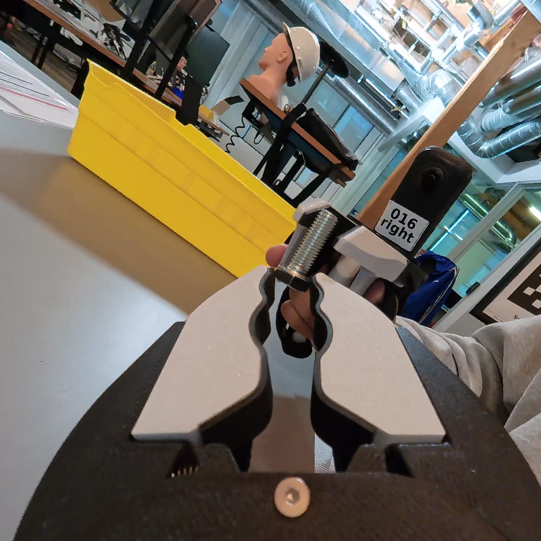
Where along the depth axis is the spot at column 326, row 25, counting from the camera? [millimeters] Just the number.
4569
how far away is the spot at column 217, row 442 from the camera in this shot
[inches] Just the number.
2.5
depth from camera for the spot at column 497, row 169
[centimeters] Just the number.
375.1
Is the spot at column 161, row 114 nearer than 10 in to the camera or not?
No
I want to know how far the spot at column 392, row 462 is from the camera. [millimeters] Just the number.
58
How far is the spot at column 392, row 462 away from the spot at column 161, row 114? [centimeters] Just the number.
56.6
